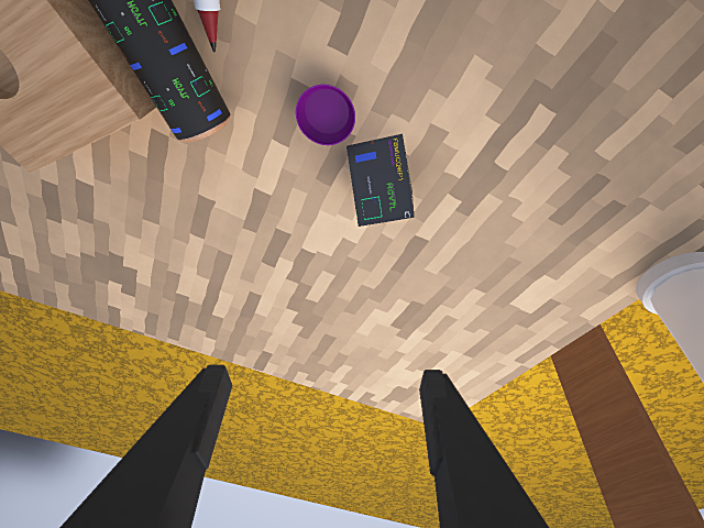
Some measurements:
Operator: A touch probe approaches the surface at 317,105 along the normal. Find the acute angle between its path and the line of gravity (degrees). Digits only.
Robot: 0
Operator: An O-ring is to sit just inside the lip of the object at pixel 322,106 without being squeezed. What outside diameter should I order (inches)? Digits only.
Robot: 2
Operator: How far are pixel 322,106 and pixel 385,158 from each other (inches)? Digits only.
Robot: 3
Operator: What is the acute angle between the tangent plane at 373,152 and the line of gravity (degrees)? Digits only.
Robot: 51
